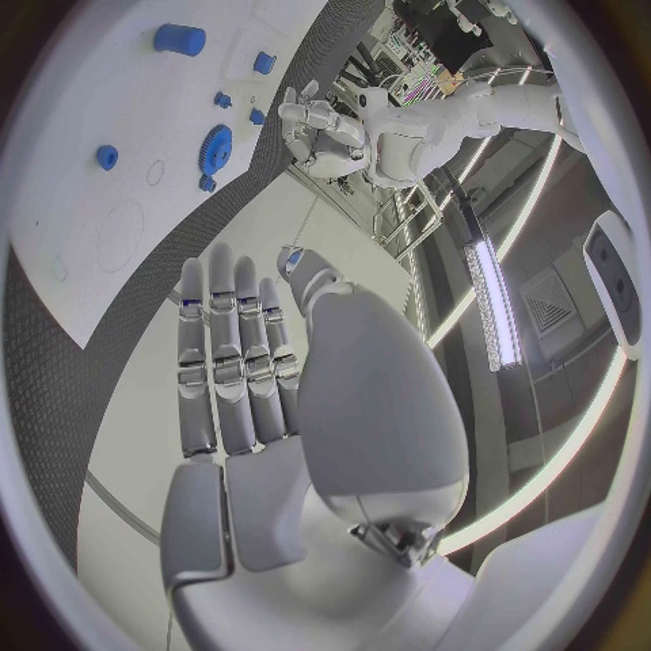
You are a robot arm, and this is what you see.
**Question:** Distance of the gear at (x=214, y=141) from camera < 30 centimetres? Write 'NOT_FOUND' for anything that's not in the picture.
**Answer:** Yes

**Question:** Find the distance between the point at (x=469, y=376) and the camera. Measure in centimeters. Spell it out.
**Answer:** One hundred eighty-seven centimetres

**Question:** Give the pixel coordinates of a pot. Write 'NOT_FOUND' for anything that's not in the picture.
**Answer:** NOT_FOUND

